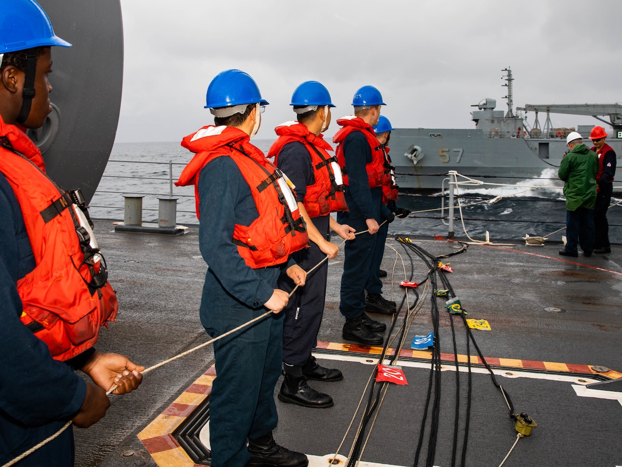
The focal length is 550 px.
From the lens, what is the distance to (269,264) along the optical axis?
2544 mm

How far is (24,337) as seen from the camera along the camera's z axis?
1.27m

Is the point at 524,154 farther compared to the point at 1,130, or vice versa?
the point at 524,154

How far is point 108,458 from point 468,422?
6.41 ft

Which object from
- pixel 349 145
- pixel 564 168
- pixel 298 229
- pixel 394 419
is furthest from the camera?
pixel 564 168

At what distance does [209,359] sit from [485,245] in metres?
6.35

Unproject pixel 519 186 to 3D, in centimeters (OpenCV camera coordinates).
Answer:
(452, -103, 1188)

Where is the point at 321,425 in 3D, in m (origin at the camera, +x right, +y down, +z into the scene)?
(0.06, 1.11, 3.19)

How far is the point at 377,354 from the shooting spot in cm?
427

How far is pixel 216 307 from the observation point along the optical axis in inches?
97.9

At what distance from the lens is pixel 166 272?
682 centimetres

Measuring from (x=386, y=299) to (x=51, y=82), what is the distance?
12.6 ft

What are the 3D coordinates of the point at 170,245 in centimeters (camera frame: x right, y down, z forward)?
(-218, 18, 854)

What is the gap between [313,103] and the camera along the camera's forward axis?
3.79 m

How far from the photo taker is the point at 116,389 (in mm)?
1646

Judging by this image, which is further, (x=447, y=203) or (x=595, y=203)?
(x=447, y=203)

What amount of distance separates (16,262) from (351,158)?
11.4ft

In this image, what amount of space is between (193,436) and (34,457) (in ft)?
5.19

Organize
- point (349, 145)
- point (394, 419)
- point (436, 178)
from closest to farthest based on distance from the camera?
1. point (394, 419)
2. point (349, 145)
3. point (436, 178)

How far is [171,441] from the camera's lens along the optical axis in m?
2.93

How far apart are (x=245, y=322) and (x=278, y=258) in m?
0.33

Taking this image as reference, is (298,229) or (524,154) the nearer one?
(298,229)

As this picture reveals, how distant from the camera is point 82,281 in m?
1.46
